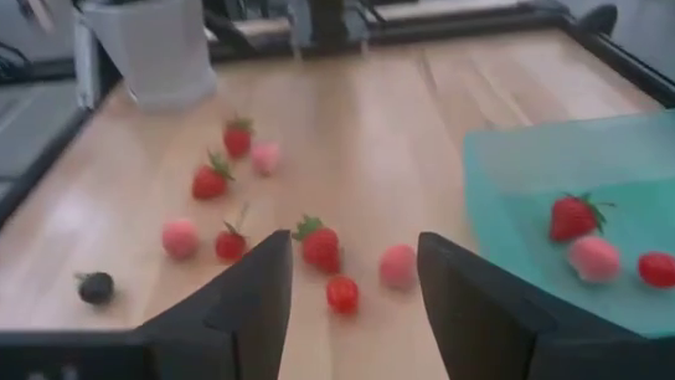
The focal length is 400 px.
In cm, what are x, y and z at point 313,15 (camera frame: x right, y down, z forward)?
(-3.8, -27.3, 62.6)

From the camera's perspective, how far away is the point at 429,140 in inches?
17.66

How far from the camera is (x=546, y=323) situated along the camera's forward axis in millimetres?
62

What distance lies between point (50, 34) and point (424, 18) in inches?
148.67

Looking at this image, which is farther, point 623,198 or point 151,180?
point 151,180

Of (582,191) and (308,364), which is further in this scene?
(582,191)

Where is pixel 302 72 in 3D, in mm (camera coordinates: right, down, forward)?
(-55, -179, 612)

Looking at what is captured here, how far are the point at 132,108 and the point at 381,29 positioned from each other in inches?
16.12

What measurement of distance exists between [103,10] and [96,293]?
13.75 inches

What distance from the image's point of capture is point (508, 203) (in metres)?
0.368

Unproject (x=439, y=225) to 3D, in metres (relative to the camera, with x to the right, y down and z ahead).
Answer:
(0.088, 0.031, 0.353)

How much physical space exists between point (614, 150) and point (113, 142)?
1.789 ft

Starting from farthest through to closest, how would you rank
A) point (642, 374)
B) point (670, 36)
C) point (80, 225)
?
point (670, 36) → point (80, 225) → point (642, 374)

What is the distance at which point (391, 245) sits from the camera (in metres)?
0.340

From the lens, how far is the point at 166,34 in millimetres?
494

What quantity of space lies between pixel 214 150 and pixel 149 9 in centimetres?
18.7

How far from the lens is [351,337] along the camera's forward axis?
279 millimetres

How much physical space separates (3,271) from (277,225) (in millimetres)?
253

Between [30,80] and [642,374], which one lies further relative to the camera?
[30,80]

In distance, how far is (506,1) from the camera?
0.708 m

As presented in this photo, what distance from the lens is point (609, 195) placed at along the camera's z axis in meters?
0.364

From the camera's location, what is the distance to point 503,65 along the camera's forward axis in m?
0.573

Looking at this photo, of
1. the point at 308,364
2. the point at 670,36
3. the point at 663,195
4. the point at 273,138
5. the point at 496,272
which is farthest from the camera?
the point at 670,36
